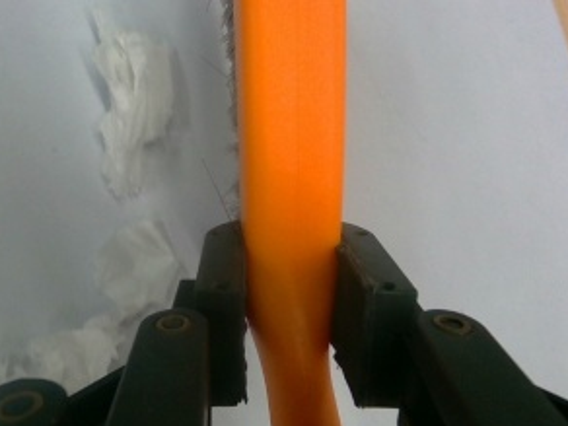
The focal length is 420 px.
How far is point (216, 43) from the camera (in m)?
0.18
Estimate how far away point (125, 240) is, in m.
0.17
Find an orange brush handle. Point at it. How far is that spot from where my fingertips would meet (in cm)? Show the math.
Where the fingertips would meet: pixel (281, 257), depth ≈ 11.2 cm
Orange brush handle: pixel (290, 32), depth ≈ 8.2 cm
Ahead = object depth − fingertip depth = 8.2 − 11.2 = -3.0 cm
Right of the fingertips ≈ -0.1 cm
Down from the fingertips ≈ -4.5 cm
Distance = √(ahead² + right² + down²) = √((-3.0)² + (-0.1)² + (-4.5)²) = 5.4 cm
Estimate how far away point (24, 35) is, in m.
0.16
